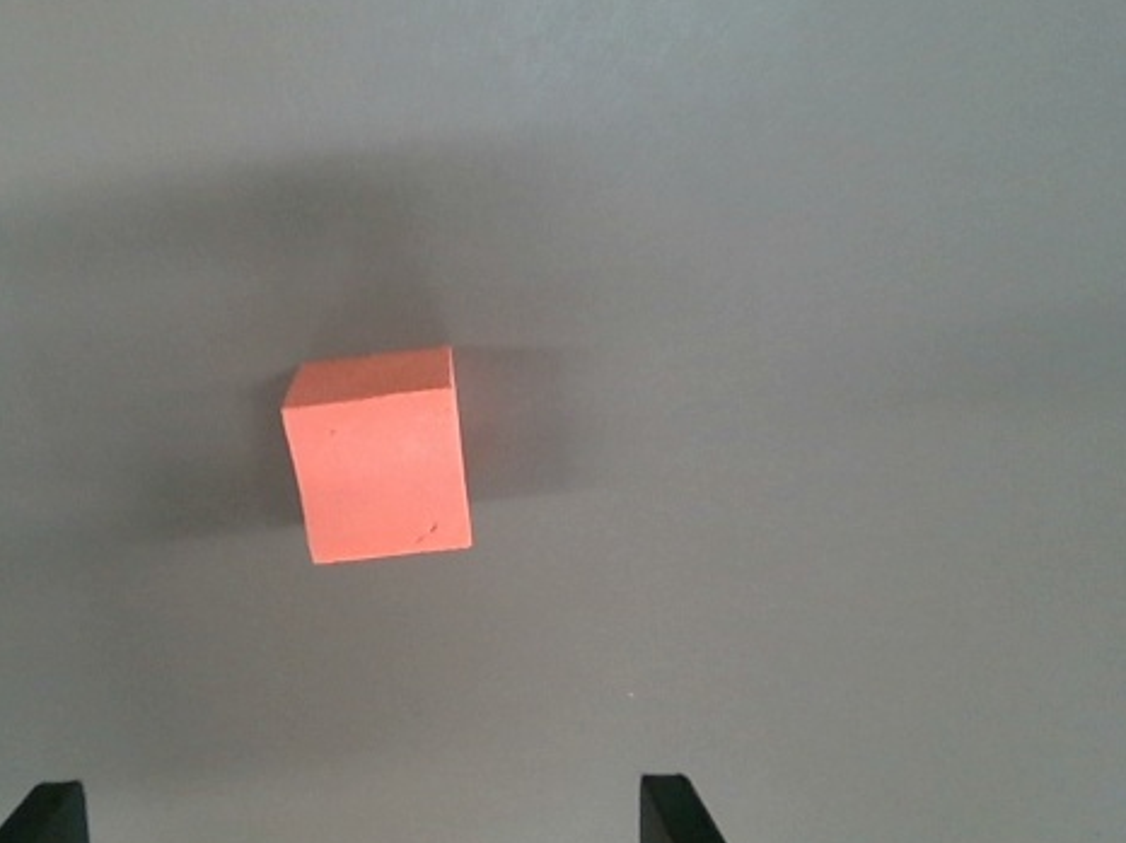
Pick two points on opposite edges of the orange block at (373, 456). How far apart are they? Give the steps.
Physical size ≈ 6.0 cm
Endpoints: (293, 465), (461, 447)
Size in pixels = √((461 - 293)² + (465 - 447)²) = 169 px
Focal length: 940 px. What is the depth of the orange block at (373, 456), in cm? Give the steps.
Distance = focal length · physical size / size in pixels = 940 · 6.0 / 169 = 33.4 cm
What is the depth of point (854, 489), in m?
0.396
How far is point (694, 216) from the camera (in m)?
0.356
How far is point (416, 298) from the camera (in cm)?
37.0
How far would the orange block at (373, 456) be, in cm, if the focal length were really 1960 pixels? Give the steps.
Distance = focal length · physical size / size in pixels = 1960 · 6.0 / 169 = 69.6 cm
